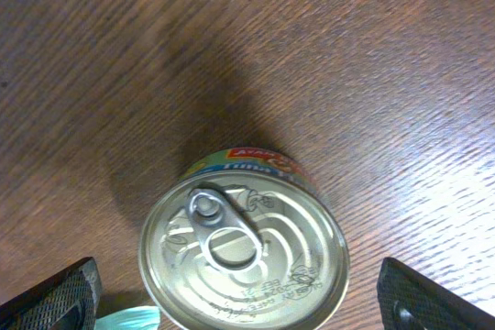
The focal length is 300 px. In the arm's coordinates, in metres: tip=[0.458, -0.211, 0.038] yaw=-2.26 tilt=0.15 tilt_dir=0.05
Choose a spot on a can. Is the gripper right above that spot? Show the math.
Can: at (244, 251)
Where the gripper would land: (242, 254)
Gap right in the image: about 0.001 m
Gap up in the image: about 0.001 m
Image right, in the arm's axes = (cos(yaw), sin(yaw)) = (cos(-2.26), sin(-2.26)) = (-0.636, -0.772)
Image up, in the arm's axes = (-sin(yaw), cos(yaw)) = (0.772, -0.636)
Move = gap right * image right + gap up * image up = 0.001 * (-0.636, -0.772) + 0.001 * (0.772, -0.636) = (0.000, -0.001) m
Target = tip + move = (0.458, -0.211) + (0.000, -0.001) = (0.458, -0.212) m
Distance to move = sqrt(0.000^2 + (-0.001)^2) = 0.001 m
Lined up (within 0.02 m)? 0.001 < 0.02, so yes
